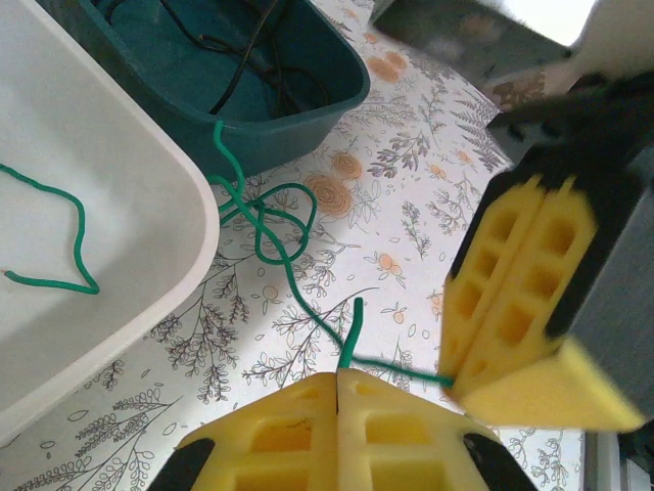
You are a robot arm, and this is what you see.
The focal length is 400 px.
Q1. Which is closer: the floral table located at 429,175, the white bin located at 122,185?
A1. the white bin

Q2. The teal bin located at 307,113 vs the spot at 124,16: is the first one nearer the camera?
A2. yes

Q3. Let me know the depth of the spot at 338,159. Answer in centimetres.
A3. 32.2 cm

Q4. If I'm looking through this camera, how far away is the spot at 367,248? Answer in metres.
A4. 0.286 m

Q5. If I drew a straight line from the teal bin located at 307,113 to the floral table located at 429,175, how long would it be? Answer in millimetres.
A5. 180 mm

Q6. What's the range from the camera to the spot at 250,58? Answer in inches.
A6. 12.9 in

